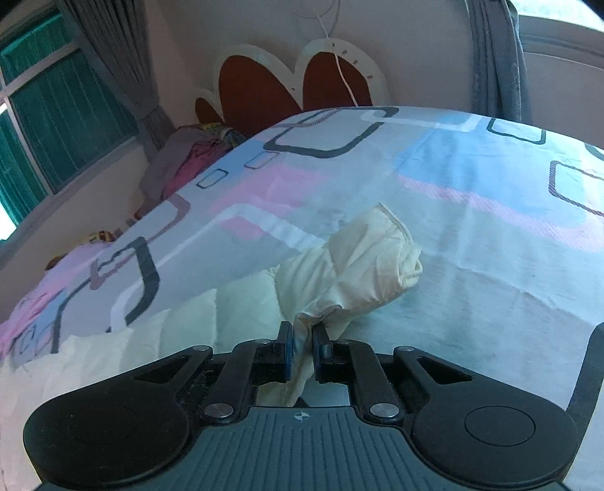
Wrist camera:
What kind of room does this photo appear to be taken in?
A bedroom
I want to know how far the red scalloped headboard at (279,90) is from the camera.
0.995 m.
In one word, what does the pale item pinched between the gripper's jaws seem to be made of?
Fabric
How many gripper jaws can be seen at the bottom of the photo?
Two jaws
